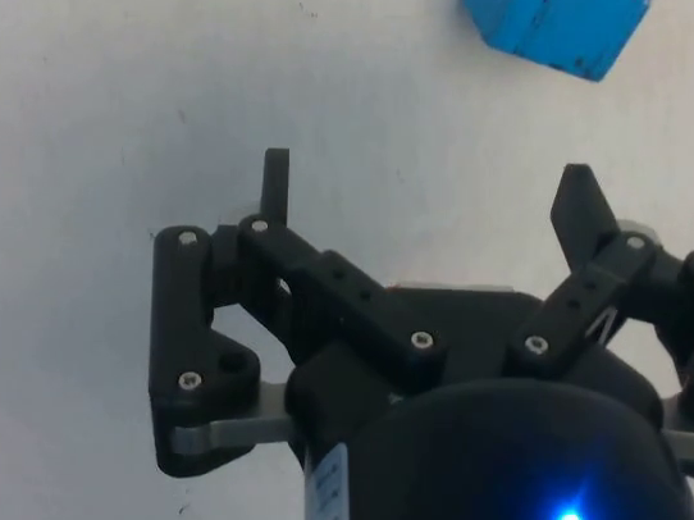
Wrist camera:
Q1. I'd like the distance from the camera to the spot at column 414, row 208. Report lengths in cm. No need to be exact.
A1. About 39 centimeters

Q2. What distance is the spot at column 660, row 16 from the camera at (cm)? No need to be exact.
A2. About 33 centimeters

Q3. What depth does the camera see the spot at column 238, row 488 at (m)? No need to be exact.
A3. About 0.53 meters

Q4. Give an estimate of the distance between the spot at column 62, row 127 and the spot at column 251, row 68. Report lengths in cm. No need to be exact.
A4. About 9 centimeters

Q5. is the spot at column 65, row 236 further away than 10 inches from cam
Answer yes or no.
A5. Yes

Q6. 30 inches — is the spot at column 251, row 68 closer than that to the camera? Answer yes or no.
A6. Yes

